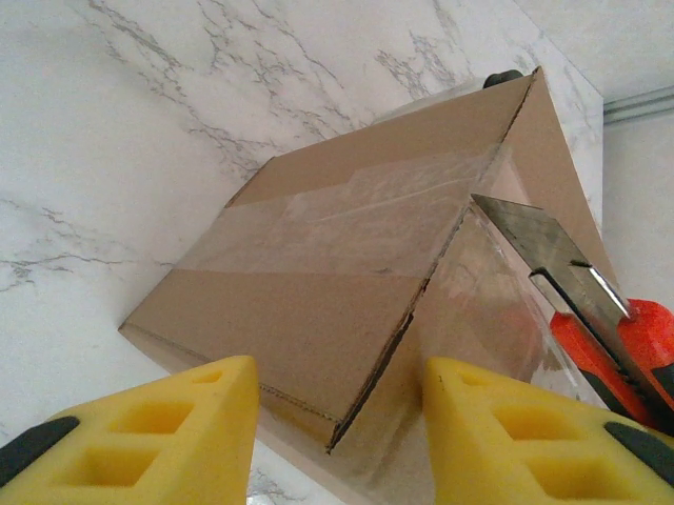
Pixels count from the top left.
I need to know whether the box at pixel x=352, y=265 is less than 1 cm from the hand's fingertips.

no

